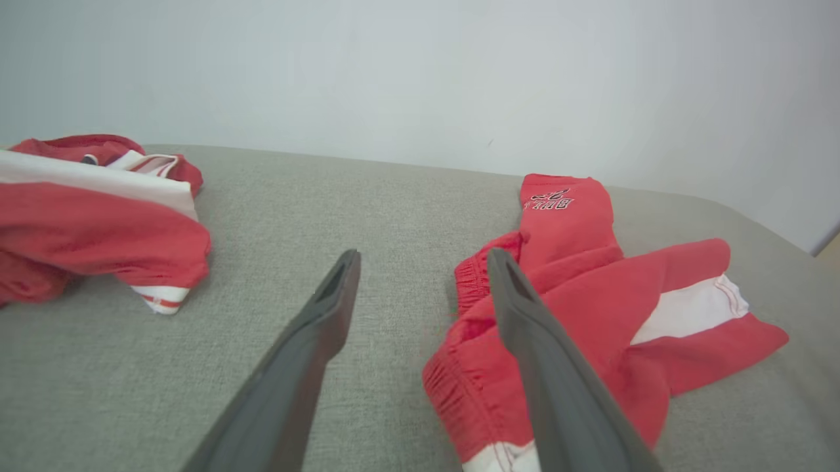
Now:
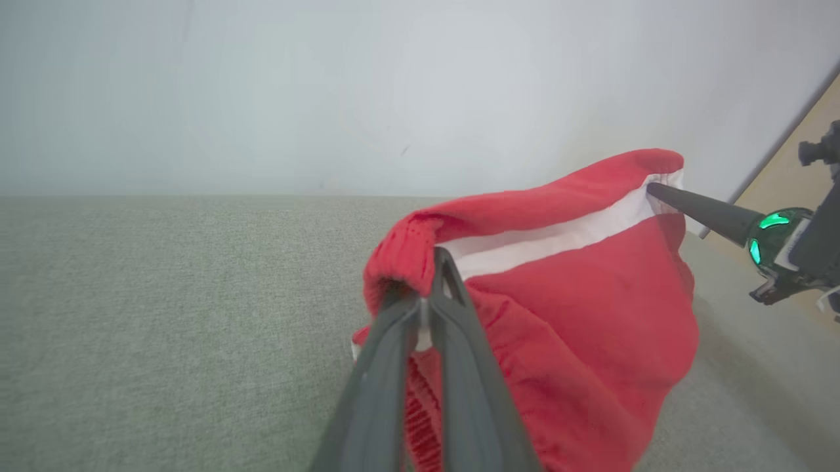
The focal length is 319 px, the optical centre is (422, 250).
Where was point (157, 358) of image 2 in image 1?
[348, 211]
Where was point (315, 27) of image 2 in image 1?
[426, 47]
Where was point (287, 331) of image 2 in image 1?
[411, 210]
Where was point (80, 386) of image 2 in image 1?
[316, 214]
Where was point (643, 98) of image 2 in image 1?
[722, 87]
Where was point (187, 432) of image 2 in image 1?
[366, 235]
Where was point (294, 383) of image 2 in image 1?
[416, 228]
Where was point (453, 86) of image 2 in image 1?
[530, 85]
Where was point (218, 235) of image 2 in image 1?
[368, 171]
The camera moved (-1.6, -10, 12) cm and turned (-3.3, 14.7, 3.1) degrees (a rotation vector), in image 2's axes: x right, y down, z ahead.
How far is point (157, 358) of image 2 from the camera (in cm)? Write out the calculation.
Match in image 1: (348, 211)
Lens distortion: too large to triangulate
Depth by eye ≈ 14.8 cm
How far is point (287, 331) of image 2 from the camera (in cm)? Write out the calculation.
Match in image 1: (411, 210)
Lens distortion: small
Corrected for the turn = (411, 210) rotated by (3.3, -14.7, -3.1) degrees = (323, 192)
Disparity in y = 192 - 331 = -139 px
Pixels from centre = 192 - 250 = -58 px
Depth = (focal length · move down - pixels from centre · move ahead) / disparity = (319 · (-10) - (-58) · 12) / (-139) = (-3190 - (-696)) / (-139) = -2494 / (-139) = 17.9 cm
